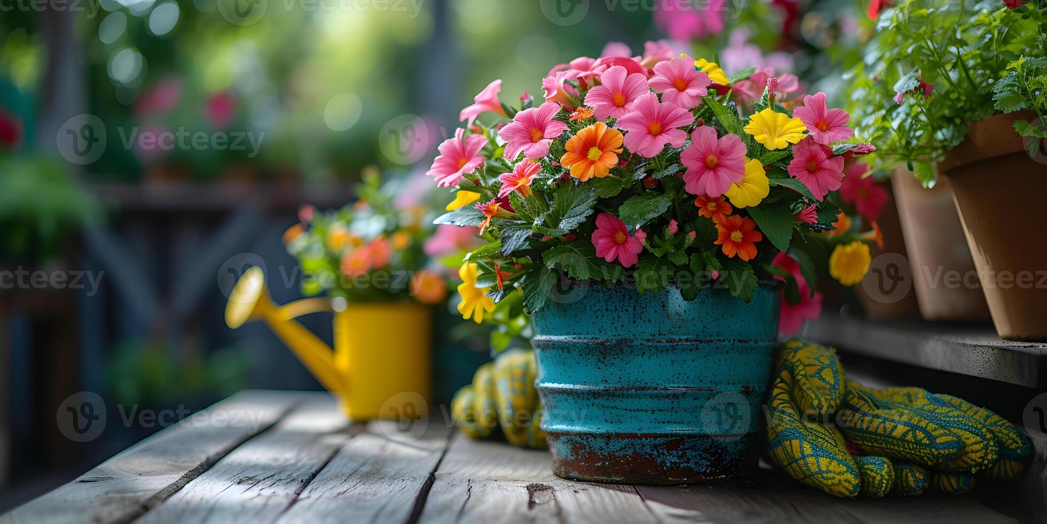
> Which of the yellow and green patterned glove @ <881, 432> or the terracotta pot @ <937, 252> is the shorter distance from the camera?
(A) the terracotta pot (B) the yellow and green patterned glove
B
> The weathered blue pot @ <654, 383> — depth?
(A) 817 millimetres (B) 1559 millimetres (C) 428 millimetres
A
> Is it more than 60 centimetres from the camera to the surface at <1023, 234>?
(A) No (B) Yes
B
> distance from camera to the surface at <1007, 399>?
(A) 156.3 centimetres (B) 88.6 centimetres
B
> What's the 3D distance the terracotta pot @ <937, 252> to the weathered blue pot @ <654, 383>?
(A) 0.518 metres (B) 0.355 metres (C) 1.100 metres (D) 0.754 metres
B
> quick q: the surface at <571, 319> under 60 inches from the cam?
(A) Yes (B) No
A
